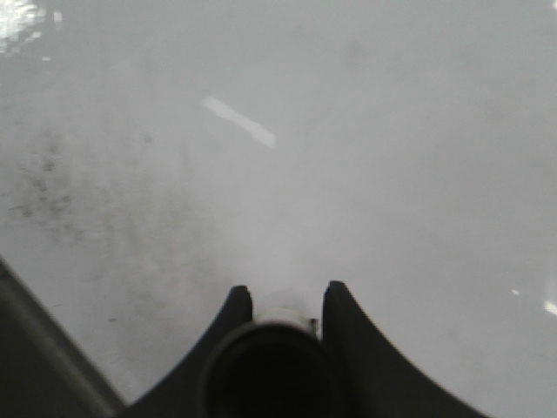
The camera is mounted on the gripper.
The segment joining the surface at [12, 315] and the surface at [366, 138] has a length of 228 millimeters.
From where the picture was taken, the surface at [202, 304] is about 204 millimeters away.
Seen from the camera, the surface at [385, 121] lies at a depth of 173 millimeters.
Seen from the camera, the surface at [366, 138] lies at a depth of 176 millimeters.
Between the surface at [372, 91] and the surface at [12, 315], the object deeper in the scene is the surface at [12, 315].
